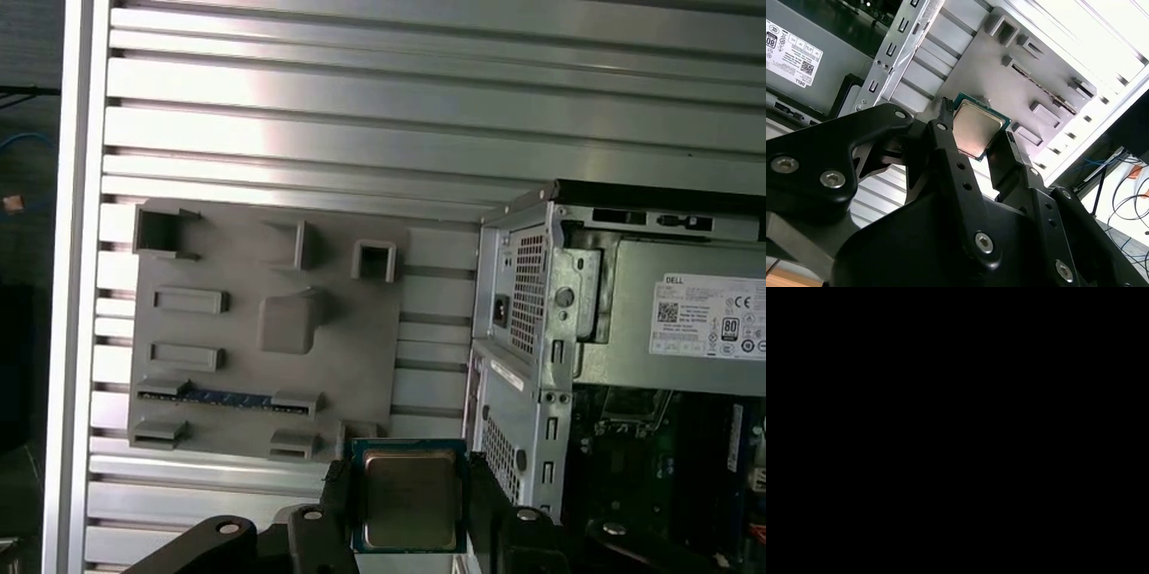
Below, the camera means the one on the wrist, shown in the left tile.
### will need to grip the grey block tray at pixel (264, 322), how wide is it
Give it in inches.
I'd put it at 8.6 inches.

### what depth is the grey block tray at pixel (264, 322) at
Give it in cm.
Roughly 25.4 centimetres from the viewpoint.

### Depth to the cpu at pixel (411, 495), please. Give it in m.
About 0.150 metres from the camera.

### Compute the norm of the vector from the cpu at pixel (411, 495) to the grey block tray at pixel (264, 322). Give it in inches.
Close to 5.3 inches.

